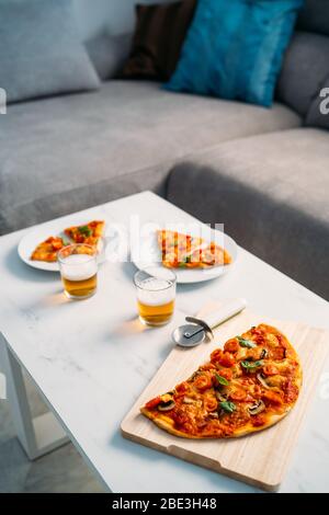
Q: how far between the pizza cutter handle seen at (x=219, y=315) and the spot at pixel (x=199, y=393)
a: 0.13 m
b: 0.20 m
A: b: 0.20 m
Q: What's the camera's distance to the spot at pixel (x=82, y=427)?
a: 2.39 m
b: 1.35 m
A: b: 1.35 m
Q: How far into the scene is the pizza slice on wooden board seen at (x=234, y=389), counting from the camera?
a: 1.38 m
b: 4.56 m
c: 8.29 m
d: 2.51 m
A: a: 1.38 m
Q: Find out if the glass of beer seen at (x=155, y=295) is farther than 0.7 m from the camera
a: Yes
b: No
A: a: Yes
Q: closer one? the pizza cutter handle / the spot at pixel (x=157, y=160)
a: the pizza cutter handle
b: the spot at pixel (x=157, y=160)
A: a: the pizza cutter handle
